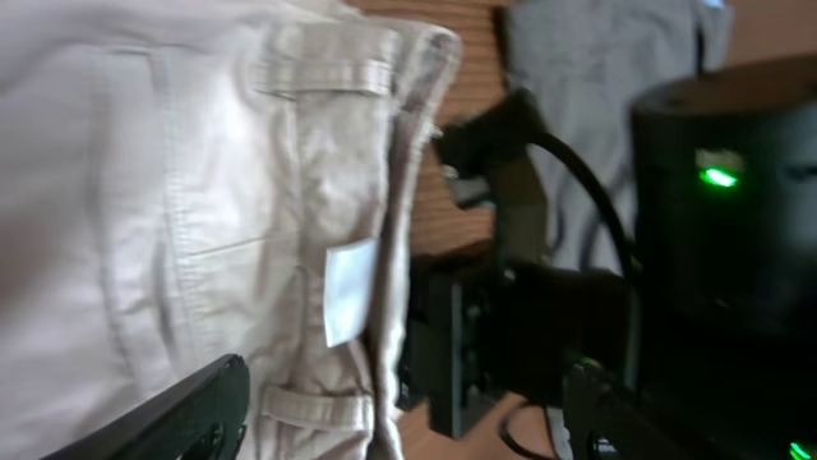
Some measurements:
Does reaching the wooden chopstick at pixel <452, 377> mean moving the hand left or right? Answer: no wooden chopstick in view
